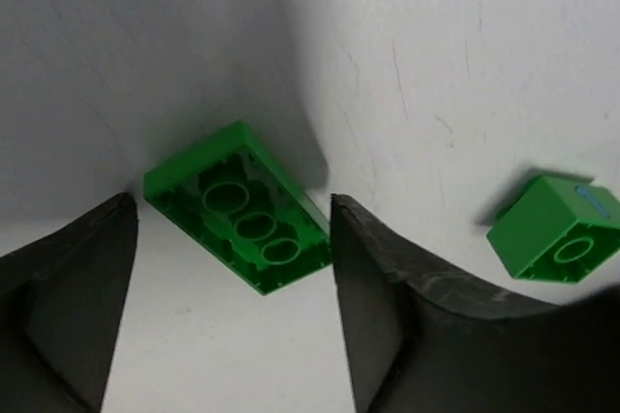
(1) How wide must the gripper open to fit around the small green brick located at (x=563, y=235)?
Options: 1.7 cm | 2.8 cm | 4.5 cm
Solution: 4.5 cm
